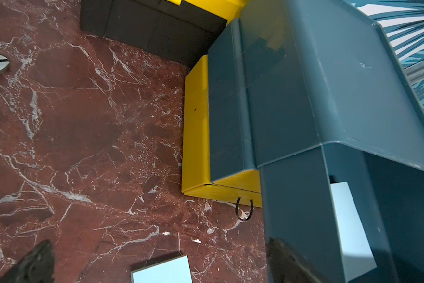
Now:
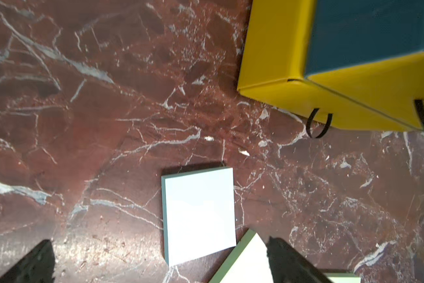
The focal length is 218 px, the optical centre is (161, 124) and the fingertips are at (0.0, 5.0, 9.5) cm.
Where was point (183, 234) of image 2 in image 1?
out of view
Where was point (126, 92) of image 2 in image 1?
[100, 207]
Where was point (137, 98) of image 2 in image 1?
[109, 210]
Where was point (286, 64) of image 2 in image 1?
[201, 174]
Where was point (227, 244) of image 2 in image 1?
out of view
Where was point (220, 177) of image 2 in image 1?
[178, 265]
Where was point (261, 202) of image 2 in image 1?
out of view
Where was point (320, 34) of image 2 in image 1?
[213, 156]
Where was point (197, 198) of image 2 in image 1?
out of view
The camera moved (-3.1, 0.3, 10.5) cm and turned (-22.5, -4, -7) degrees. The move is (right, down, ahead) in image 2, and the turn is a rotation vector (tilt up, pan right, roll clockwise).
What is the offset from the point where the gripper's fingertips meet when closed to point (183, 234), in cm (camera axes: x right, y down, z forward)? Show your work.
Same point in image 1: out of view, so can't triangulate
Depth by eye ≈ 21.0 cm
Right of the camera ≈ 2.2 cm
Down from the camera ≈ 9.9 cm
Offset = (right, down, depth) − fingertips = (2.2, 9.9, 21.0) − (0.0, 5.0, 9.5) = (2.2, 4.9, 11.5) cm
Between the fingers? no
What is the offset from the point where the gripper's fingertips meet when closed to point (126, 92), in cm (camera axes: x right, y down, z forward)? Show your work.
Same point in image 1: (100, 207)
Lens distortion: small, but non-square pixels can throw off triangulation
Depth by eye ≈ 19.8 cm
Right of the camera ≈ -3.2 cm
Down from the camera ≈ -2.7 cm
Offset = (right, down, depth) − fingertips = (-3.2, -2.7, 19.8) − (0.0, 5.0, 9.5) = (-3.2, -7.7, 10.3) cm
Between the fingers? no
